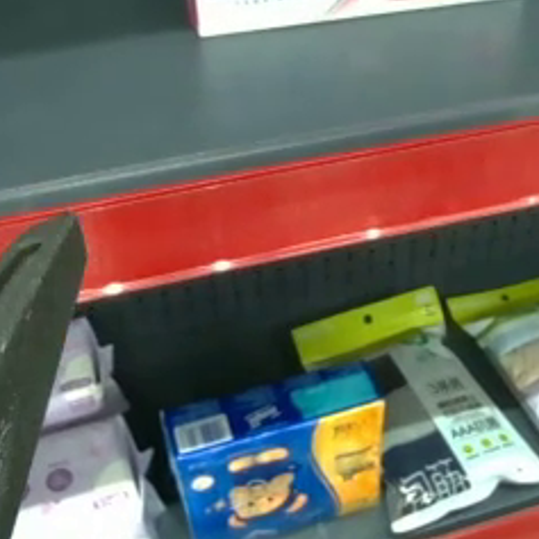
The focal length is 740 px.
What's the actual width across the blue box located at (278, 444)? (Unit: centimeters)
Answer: 15.7
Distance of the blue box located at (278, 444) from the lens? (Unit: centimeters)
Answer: 54.1
